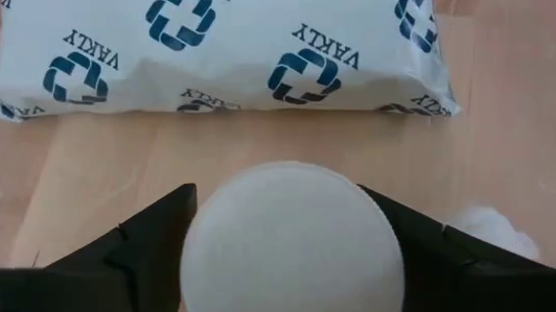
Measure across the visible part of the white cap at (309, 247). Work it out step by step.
Actual size ≈ 4.7 cm
Opposite edges: (184, 247), (398, 247)
Apparent size = 398 - 184 = 214 px
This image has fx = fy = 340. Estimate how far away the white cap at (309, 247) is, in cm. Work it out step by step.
Depth = focal length × actual size / apparent size = 340 × 4.7 / 214 = 7.5 cm
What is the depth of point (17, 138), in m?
0.155
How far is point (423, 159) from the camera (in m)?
0.135
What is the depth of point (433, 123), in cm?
13.9
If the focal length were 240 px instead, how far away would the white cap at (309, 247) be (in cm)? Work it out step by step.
Depth = focal length × actual size / apparent size = 240 × 4.7 / 214 = 5.3 cm
